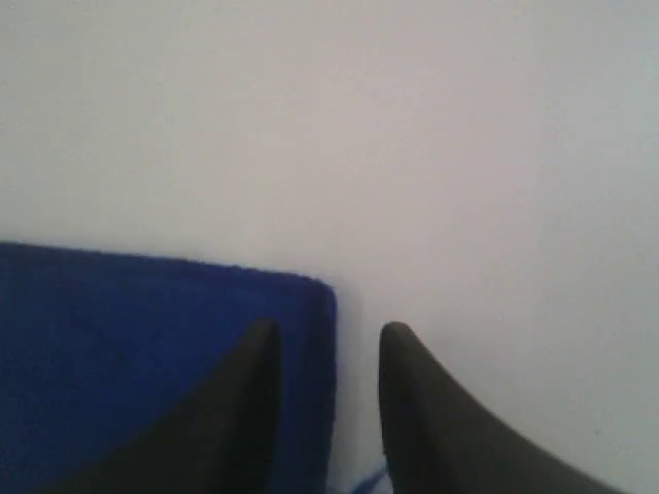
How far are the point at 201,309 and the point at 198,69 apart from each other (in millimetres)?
79

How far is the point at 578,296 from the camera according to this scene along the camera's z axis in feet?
0.479

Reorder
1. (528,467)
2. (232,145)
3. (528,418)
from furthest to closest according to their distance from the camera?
1. (232,145)
2. (528,418)
3. (528,467)

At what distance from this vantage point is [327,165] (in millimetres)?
158

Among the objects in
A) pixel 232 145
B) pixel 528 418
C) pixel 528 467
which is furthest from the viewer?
pixel 232 145

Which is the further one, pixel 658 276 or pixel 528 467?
pixel 658 276

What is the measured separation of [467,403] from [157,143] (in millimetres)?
124

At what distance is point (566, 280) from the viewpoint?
0.147 metres

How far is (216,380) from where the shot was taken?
0.087m

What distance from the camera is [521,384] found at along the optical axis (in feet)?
0.464

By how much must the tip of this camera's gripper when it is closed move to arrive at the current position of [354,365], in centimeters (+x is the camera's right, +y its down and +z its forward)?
(0.8, 0.8, 2.4)

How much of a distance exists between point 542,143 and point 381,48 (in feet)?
0.193

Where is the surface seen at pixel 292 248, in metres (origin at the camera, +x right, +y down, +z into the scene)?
(-0.011, 0.007, 0.153)

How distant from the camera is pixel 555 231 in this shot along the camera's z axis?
15.0 cm

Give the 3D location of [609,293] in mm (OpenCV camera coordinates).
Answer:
(80, 19, 146)

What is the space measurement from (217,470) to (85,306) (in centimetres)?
10.1

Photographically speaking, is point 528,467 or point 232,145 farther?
point 232,145

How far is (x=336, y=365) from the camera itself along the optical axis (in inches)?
5.62

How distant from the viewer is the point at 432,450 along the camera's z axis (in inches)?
2.73

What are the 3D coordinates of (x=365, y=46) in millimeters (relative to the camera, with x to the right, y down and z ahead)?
(12, -59, 167)

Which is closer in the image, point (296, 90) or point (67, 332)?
point (67, 332)

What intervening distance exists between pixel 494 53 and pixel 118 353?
146 mm

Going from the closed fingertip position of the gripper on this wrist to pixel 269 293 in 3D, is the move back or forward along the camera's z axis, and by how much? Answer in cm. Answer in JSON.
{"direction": "forward", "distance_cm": 2.3}

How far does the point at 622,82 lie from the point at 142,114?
0.152 meters

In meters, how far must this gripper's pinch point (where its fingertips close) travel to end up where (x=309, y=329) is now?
0.021

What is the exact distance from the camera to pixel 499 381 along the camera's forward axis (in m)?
0.142

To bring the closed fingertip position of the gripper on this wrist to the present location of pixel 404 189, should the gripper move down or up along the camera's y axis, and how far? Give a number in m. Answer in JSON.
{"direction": "up", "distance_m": 0.043}
